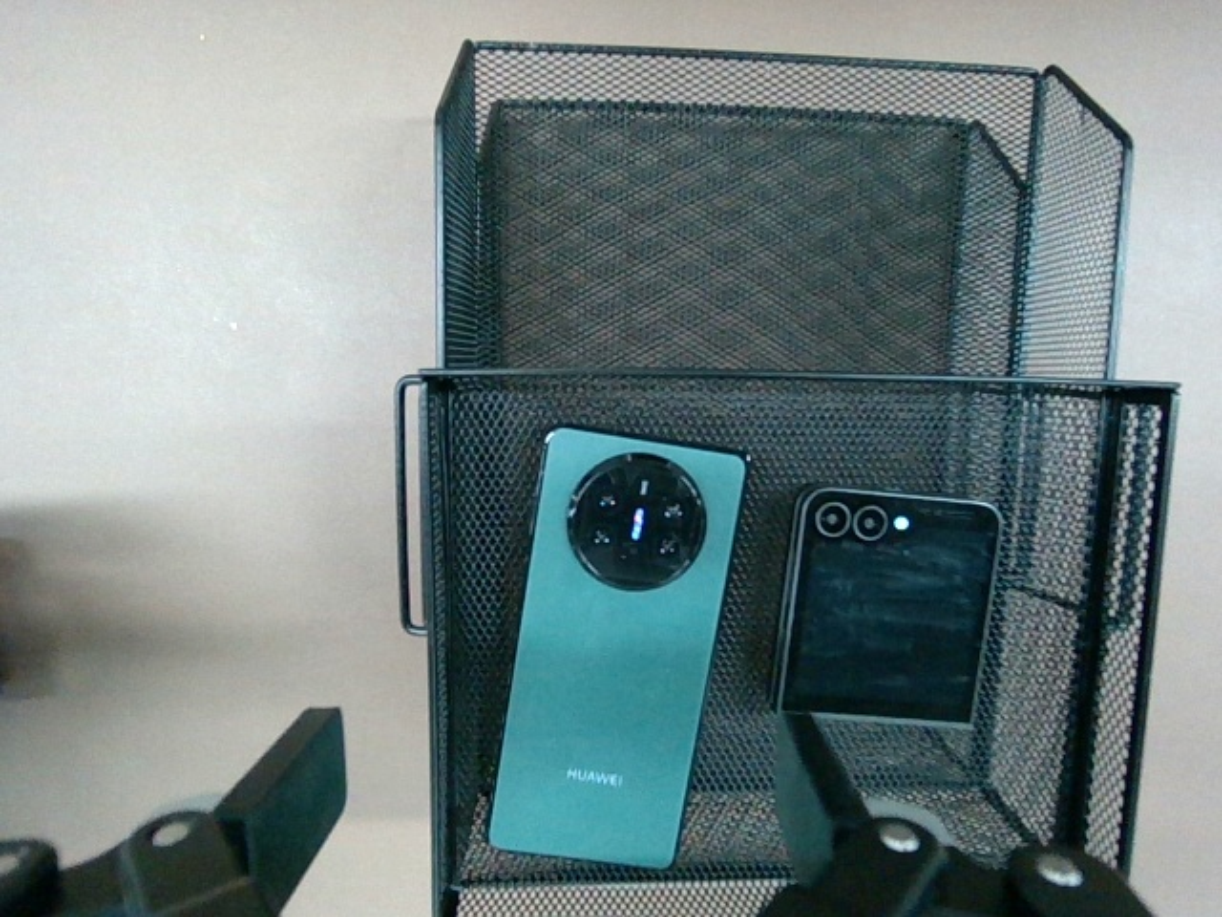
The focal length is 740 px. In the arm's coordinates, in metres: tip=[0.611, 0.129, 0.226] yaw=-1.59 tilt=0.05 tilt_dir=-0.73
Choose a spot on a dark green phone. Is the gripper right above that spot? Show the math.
Dark green phone: pixel (619, 650)
Spot straight below the gripper: (573, 613)
Gap right in the picture ~ 0.015 m
Gap up in the picture ~ -0.013 m
Picture right, in the arm's axes = (cos(yaw), sin(yaw)) = (cos(-1.59), sin(-1.59)) = (-0.019, -1.000)
Picture up, in the arm's axes = (-sin(yaw), cos(yaw)) = (1.000, -0.019)
Move = gap right * picture right + gap up * picture up = 0.015 * (-0.019, -1.000) + (-0.013) * (1.000, -0.019) = (-0.013, -0.015) m
New position = tip + move = (0.611, 0.129) + (-0.013, -0.015) = (0.598, 0.114) m
Length of the move = sqrt((-0.013)**2 + (-0.015)**2) = 0.01985 m
Lined up (within 0.02 m)? 0.01985 < 0.02, so yes
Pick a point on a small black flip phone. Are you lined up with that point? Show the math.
Small black flip phone: pixel (888, 604)
Spot straight below the gripper: (573, 613)
Gap right in the picture ~ 0.111 m
Gap up in the picture ~ 0.001 m
Picture right, in the arm's axes = (cos(yaw), sin(yaw)) = (cos(-1.59), sin(-1.59)) = (-0.019, -1.000)
Picture up, in the arm's axes = (-sin(yaw), cos(yaw)) = (1.000, -0.019)
Move = gap right * picture right + gap up * picture up = 0.111 * (-0.019, -1.000) + 0.001 * (1.000, -0.019) = (-0.001, -0.111) m
New position = tip + move = (0.611, 0.129) + (-0.001, -0.111) = (0.610, 0.018) m
Length of the move = sqrt((-0.001)**2 + (-0.111)**2) = 0.111 m
Lined up (within 0.02 m)? 0.111 >= 0.02, so no
